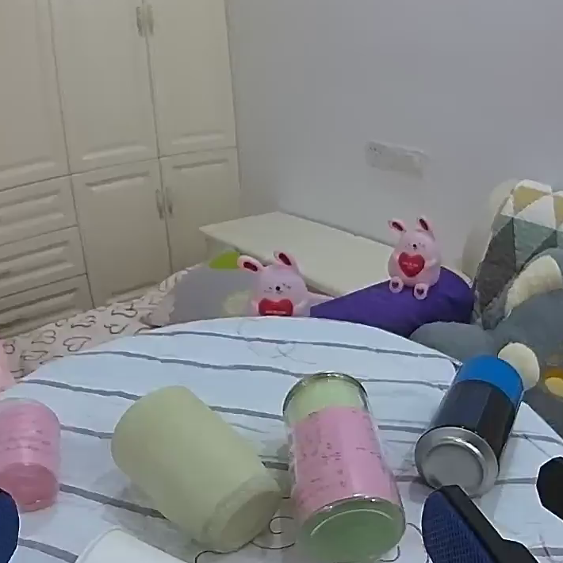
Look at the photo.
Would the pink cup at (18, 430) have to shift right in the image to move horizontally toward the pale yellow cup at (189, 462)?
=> Yes
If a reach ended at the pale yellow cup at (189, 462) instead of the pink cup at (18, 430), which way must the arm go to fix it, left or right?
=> Left
